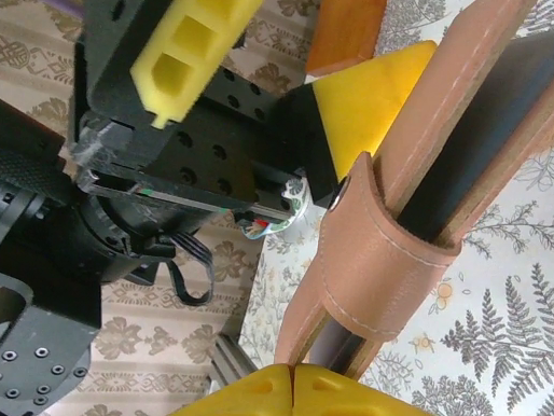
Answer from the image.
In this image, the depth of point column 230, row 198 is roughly 0.154 m.
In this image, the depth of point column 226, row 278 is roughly 0.671 m.
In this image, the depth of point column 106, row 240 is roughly 0.191 m.
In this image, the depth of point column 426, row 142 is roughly 0.070 m.
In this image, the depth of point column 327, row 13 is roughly 0.534 m.
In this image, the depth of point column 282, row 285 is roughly 0.530 m.
